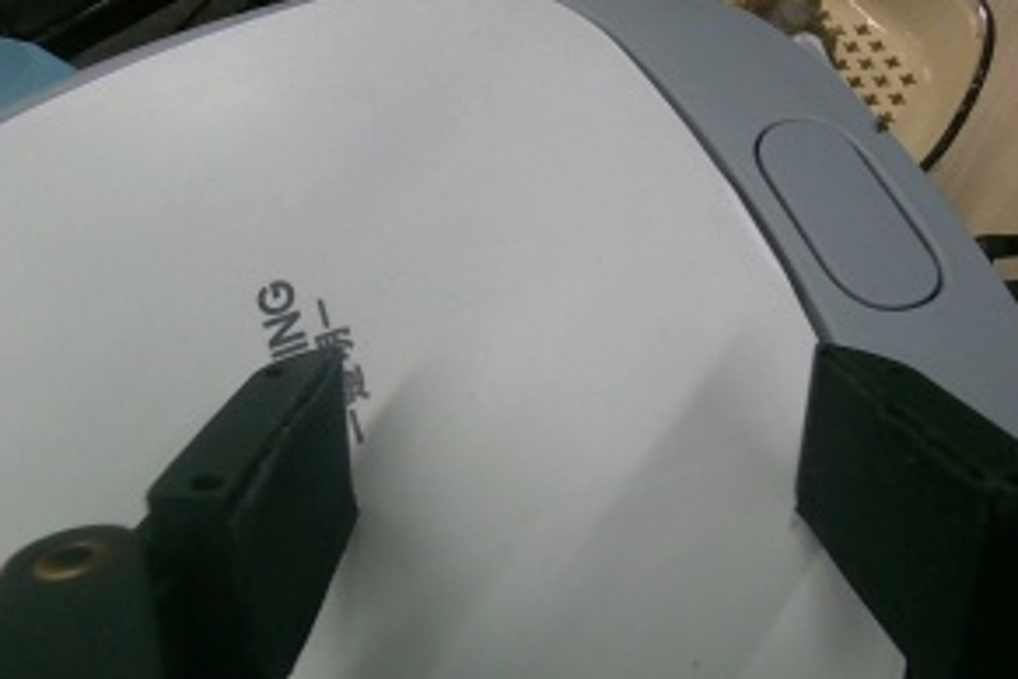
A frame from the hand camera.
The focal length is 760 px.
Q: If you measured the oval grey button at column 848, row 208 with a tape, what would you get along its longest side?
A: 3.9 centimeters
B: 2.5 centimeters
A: A
